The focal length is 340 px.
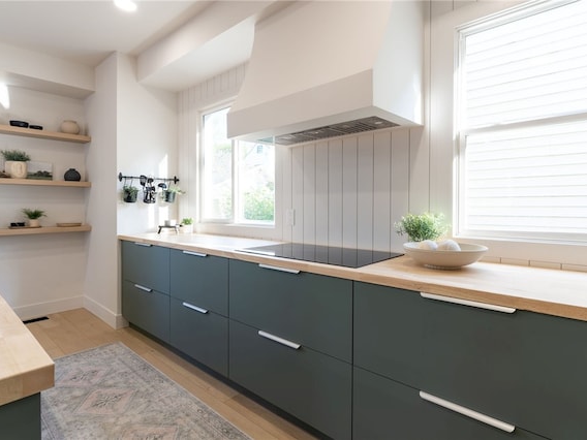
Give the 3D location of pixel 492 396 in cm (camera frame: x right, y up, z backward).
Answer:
(64, -57, -113)

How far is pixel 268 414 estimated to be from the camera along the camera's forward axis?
192cm

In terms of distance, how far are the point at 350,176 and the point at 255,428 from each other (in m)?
1.56

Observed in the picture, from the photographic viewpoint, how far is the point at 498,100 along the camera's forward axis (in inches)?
69.3

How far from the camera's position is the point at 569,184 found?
158 centimetres

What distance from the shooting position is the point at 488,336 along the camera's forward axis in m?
1.13

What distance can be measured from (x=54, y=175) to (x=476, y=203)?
3.94 metres

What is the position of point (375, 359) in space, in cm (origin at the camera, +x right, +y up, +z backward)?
(33, -57, -140)

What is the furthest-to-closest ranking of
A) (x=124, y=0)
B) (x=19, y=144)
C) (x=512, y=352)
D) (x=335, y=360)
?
(x=19, y=144) > (x=124, y=0) > (x=335, y=360) > (x=512, y=352)

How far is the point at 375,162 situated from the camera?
2.10 meters

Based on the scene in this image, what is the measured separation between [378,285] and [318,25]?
56.0 inches

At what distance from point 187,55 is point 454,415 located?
289 cm

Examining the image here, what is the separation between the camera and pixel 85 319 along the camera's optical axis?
3372 millimetres

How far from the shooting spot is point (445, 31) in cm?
186

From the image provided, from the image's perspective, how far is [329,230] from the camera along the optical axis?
2.35m

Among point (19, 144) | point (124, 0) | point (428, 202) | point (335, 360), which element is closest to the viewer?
point (335, 360)

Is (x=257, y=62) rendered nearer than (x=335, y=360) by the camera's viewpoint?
No

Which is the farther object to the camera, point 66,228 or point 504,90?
point 66,228

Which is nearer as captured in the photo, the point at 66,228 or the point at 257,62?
the point at 257,62

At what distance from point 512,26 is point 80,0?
2.72 meters

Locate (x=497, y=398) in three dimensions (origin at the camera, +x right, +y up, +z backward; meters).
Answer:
(0.66, -0.57, -1.12)

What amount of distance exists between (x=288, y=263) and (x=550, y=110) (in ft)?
4.64

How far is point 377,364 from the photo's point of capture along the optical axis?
140 cm
